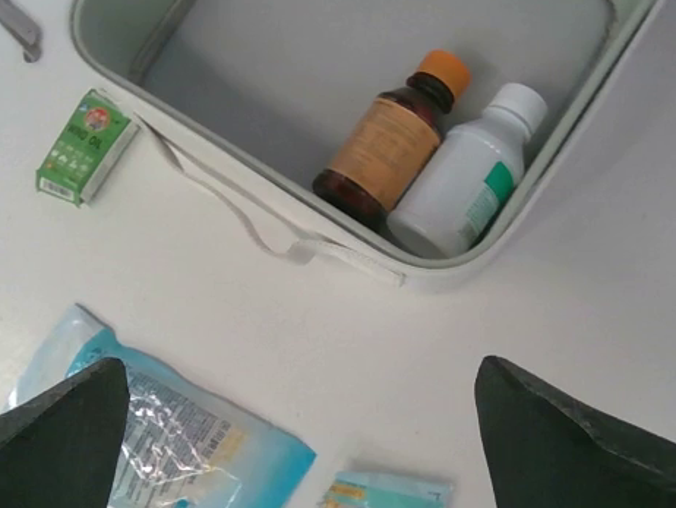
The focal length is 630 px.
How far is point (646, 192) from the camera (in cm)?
35.5
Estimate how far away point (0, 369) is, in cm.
38.6
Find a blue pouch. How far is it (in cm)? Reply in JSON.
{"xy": [214, 466], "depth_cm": 34.8}
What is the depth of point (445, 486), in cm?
34.4
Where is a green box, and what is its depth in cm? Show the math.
Pixel: (98, 132)
Edge pixels: (59, 136), (110, 169)
Apparent size = √((110 - 59)² + (169 - 136)²) = 61 px
Actual size ≈ 3.7 cm
Distance from the camera = focal length · actual size / apparent size = 630 · 3.7 / 61 = 38.2 cm
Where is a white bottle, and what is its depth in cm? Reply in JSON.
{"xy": [468, 179], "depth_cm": 31.7}
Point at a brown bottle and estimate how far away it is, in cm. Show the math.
Pixel: (369, 173)
Edge pixels: (368, 112), (430, 156)
Apparent size = √((430 - 368)² + (156 - 112)²) = 76 px
Actual size ≈ 4.0 cm
Distance from the camera = focal length · actual size / apparent size = 630 · 4.0 / 76 = 33.2 cm
